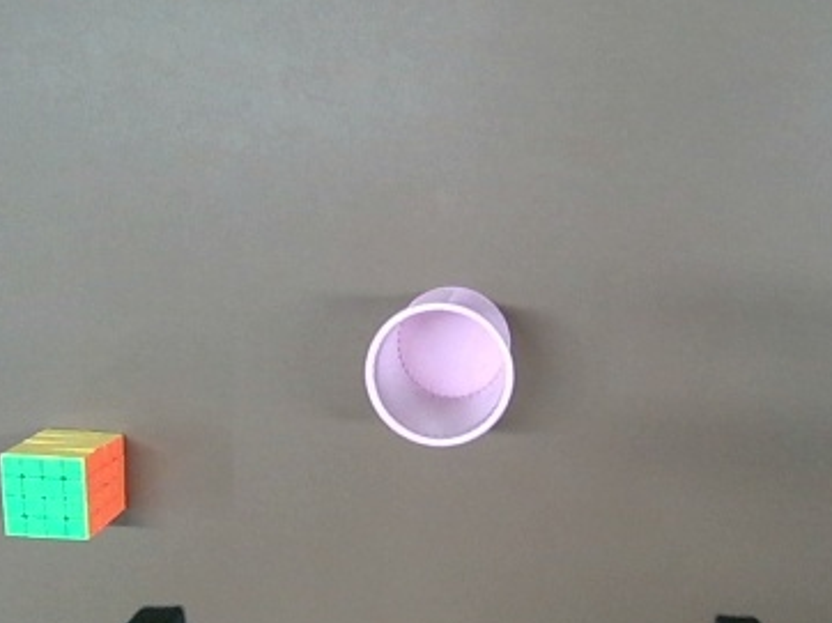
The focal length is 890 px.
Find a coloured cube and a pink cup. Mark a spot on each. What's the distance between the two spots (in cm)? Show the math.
Coloured cube: at (63, 474), depth ≈ 60.0 cm
Pink cup: at (440, 359), depth ≈ 62.6 cm
Difference across the image ≈ 26.5 cm
Depth difference = 62.6 - 60.0 = 2.6 cm
Distance = √(difference across the image² + depth difference²) = √(26.5² + 2.6²) = 26.6 cm
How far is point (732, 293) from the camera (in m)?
0.622
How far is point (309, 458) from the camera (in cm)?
65.4
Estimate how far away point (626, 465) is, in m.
0.647
